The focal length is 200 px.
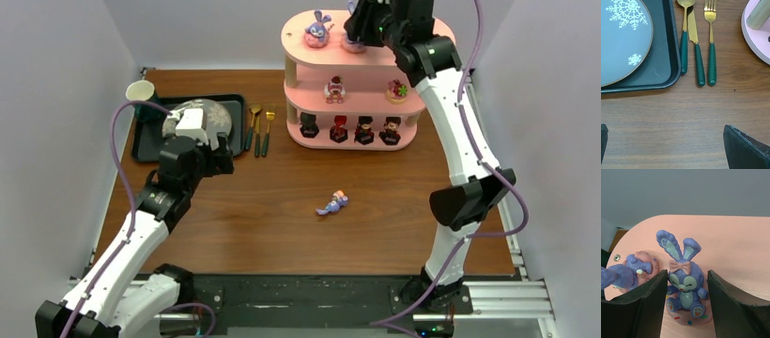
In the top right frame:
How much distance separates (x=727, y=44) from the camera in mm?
401

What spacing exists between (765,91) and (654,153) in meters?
0.226

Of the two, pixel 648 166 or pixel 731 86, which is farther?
pixel 731 86

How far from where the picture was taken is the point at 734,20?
0.424m

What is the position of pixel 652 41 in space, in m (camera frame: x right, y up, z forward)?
(-0.060, 0.079, 0.375)

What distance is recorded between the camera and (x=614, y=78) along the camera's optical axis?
31.9cm

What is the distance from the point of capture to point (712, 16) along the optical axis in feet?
1.362

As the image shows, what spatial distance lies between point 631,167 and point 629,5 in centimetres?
28.2

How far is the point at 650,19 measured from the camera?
0.365 m

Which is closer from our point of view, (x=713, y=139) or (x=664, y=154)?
(x=664, y=154)

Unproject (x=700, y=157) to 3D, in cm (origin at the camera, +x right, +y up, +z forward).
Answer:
(2.4, -11.7, 31.9)

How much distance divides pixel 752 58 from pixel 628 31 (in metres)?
0.237

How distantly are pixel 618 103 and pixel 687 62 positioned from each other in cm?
14.1

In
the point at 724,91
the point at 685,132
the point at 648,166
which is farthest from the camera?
the point at 724,91

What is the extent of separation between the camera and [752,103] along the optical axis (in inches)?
14.42

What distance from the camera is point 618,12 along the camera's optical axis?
37.2cm

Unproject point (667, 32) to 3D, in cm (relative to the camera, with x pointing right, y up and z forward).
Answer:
(-3.3, 9.7, 38.2)

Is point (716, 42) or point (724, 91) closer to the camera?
point (724, 91)

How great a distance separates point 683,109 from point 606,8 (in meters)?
0.233

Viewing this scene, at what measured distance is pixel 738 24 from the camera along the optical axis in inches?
16.63

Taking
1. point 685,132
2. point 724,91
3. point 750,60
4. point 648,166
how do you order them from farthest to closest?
1. point 750,60
2. point 724,91
3. point 685,132
4. point 648,166

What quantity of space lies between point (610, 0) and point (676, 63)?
174 millimetres

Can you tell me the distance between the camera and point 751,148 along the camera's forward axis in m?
0.098
